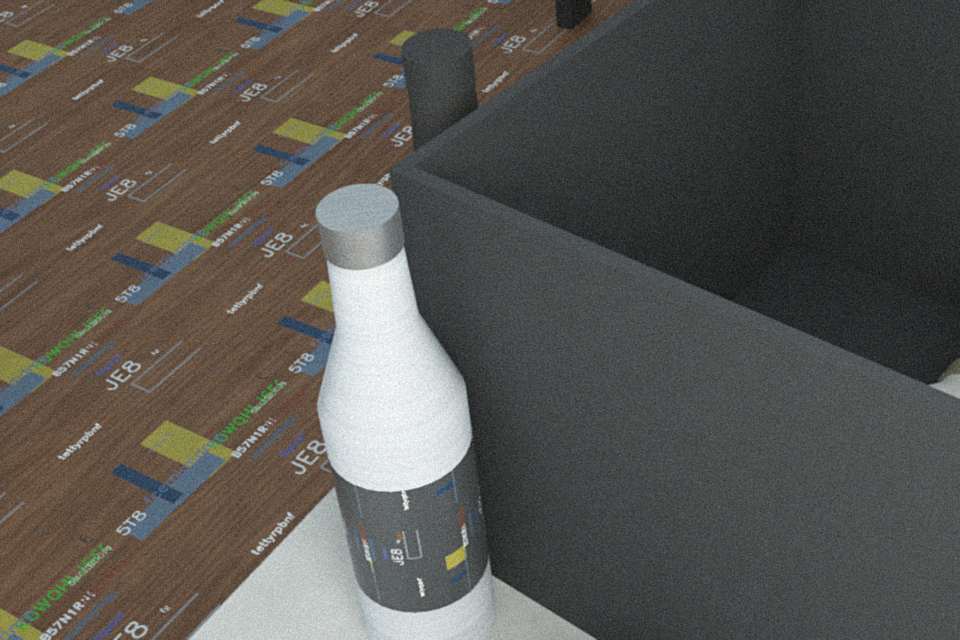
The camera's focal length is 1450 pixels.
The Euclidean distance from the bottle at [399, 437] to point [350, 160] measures 183.8 cm.
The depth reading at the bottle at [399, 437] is 55.8 cm.
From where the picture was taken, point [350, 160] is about 236.2 cm away.
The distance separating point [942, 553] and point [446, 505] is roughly 20.2 cm.
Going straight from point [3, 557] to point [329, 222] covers 138.3 cm.
